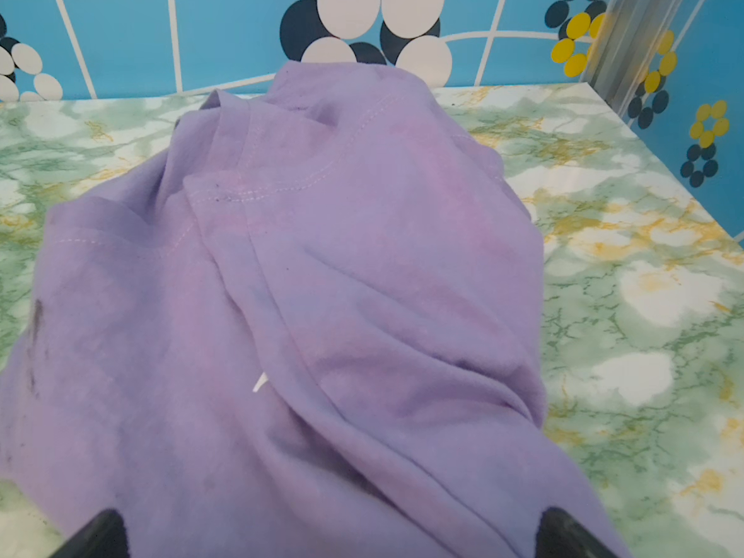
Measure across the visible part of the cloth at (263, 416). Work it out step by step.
Physical size ≈ 18.5 cm
Edges: (19, 486), (540, 338)
Apparent size = sqrt((540 - 19)^2 + (486 - 338)^2) = 542 px
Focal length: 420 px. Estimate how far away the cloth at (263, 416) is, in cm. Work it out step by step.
Distance from the camera = focal length * physical size / apparent size = 420 * 18.5 / 542 = 14.3 cm
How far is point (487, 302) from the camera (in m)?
0.163
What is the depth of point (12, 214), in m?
0.275
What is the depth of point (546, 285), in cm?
23.3
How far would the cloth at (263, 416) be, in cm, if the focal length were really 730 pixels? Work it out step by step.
Distance from the camera = focal length * physical size / apparent size = 730 * 18.5 / 542 = 24.9 cm
